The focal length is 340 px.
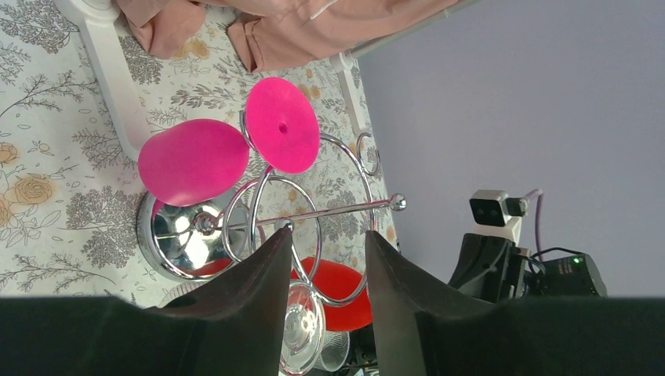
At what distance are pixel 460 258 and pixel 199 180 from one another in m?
0.30

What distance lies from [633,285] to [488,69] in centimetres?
54.1

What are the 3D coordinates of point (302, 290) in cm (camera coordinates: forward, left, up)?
(22.5, 2.1, -6.6)

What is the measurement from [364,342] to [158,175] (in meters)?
0.53

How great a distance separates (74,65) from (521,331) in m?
0.47

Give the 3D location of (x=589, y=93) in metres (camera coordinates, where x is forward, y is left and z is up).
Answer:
(0.664, -0.508, 0.195)

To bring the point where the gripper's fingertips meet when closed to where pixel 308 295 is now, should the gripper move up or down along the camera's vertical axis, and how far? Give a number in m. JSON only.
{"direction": "down", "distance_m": 0.052}

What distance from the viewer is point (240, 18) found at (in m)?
0.55

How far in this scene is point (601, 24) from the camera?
2.085 ft

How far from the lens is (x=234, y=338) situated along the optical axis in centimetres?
6.1

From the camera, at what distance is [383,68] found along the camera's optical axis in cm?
89.9

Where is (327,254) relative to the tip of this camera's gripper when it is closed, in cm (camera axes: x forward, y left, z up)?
(50.4, 1.1, -10.3)

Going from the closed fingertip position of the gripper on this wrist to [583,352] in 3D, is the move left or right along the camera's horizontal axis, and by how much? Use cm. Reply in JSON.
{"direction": "right", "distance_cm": 2.5}

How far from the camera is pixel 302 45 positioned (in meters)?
0.59

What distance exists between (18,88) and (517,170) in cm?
84.6

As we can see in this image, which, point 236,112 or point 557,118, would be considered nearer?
point 236,112

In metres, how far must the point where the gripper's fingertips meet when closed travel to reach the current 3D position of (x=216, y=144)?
0.19

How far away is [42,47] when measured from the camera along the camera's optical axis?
0.34 meters

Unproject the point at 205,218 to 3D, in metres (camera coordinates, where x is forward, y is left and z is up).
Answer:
(0.437, 0.167, -0.036)

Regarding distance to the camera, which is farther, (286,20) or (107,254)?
(286,20)

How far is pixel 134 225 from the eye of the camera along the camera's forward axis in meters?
0.39

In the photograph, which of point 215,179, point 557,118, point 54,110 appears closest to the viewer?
point 215,179

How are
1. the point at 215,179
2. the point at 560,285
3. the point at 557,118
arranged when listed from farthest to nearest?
the point at 557,118 → the point at 560,285 → the point at 215,179

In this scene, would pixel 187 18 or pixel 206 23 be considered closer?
pixel 187 18

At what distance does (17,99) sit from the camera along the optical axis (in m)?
0.32

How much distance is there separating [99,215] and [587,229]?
863 millimetres

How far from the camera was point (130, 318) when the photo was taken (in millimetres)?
36
